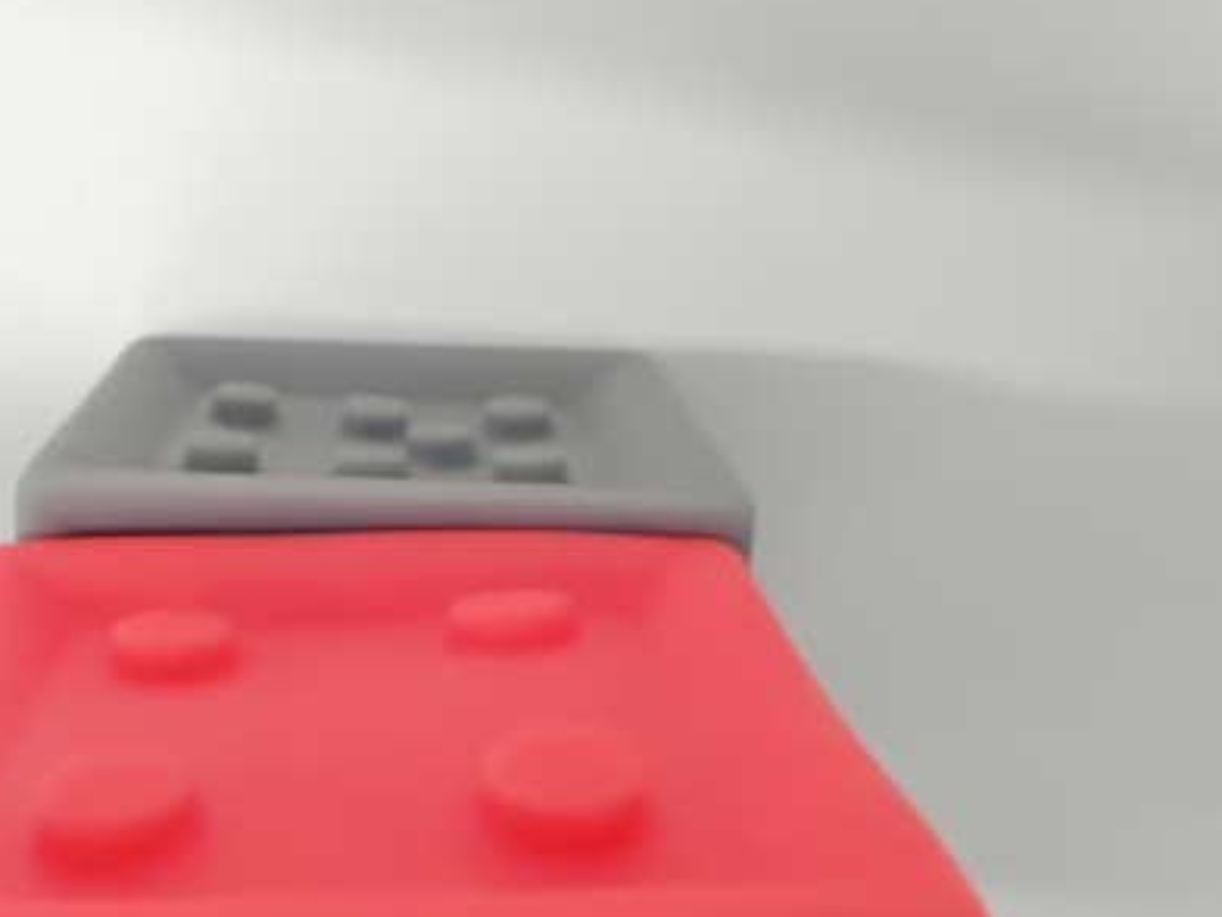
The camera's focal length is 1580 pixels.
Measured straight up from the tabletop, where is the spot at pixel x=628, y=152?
~0.0 centimetres
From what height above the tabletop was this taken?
~16.4 centimetres
